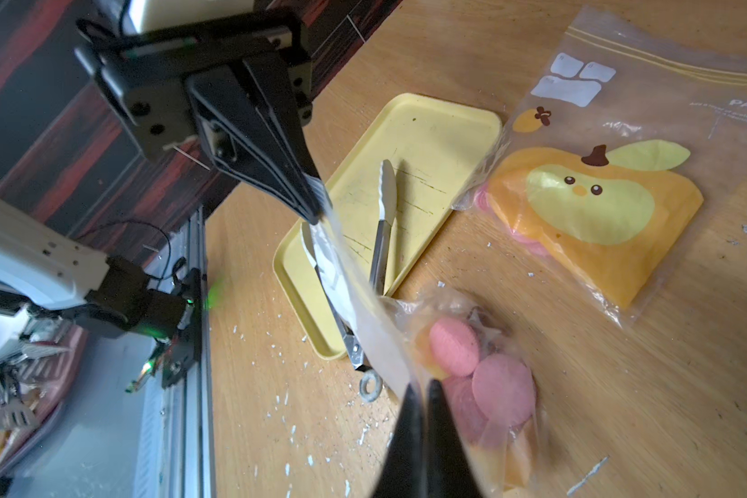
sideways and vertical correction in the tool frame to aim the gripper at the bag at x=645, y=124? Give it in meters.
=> 0.183m right, 0.046m up
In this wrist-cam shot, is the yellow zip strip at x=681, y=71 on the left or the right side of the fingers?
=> right
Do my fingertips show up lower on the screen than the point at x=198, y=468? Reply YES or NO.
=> NO
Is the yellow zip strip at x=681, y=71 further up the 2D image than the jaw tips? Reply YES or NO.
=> YES
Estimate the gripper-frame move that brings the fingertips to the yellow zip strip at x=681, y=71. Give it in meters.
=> 0.217m right, 0.081m up, 0.218m forward
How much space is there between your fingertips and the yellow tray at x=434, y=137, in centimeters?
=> 33.0cm
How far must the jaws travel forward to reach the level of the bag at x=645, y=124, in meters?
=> 0.193m
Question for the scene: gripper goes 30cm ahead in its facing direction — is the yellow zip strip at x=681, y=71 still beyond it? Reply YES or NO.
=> NO
